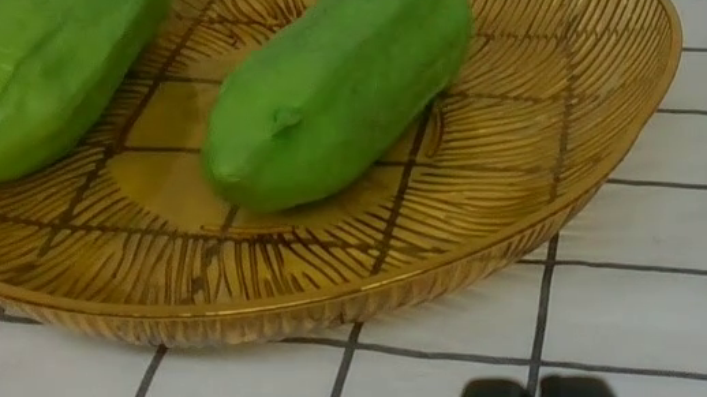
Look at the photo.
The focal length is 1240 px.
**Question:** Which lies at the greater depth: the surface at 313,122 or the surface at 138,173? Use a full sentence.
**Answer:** Measured from the camera, the farther of the surface at 313,122 and the surface at 138,173 is the surface at 138,173.

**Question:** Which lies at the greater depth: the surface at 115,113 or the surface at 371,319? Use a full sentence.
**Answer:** Measured from the camera, the farther of the surface at 115,113 and the surface at 371,319 is the surface at 115,113.

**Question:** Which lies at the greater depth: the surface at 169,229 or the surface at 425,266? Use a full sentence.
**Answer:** Measured from the camera, the farther of the surface at 169,229 and the surface at 425,266 is the surface at 169,229.

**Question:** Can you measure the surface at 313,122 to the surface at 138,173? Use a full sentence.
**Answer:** The direct distance between the surface at 313,122 and the surface at 138,173 works out to 8.0 cm.

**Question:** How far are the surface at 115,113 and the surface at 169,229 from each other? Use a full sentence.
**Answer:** From the surface at 115,113 to the surface at 169,229 it is 6.9 cm.

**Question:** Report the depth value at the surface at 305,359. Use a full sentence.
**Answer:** From the viewpoint of this photo, the surface at 305,359 is 32.6 cm away.

